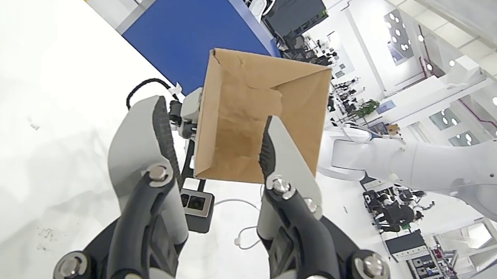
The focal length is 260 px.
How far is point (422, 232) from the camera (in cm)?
532.2
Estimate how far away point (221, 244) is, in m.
0.497
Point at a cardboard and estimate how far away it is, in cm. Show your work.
Location: (247, 87)
Opposite edges: (252, 182), (271, 57)
Size in pixels = √((271 − 252)² + (182 − 57)²) = 126 px
True size ≈ 8.0 cm
Depth = focal length × true size / size in pixels = 260 × 8.0 / 126 = 16.5 cm
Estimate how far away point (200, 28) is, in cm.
104.3
